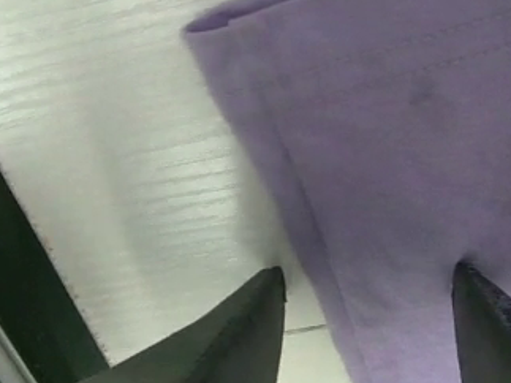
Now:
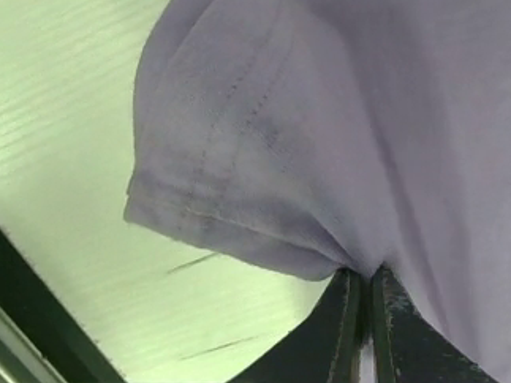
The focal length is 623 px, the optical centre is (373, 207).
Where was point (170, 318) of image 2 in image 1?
out of view
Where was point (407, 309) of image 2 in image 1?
on the gripper
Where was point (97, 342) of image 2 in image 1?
out of view
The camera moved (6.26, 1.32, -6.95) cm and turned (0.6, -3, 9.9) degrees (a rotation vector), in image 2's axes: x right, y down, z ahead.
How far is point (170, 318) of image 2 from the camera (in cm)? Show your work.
Same point in image 1: out of view, so can't triangulate
Depth by eye ≈ 23.8 cm
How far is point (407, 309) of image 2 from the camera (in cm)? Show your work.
Same point in image 1: it moves with the camera, so can't triangulate
Depth by eye ≈ 11.2 cm
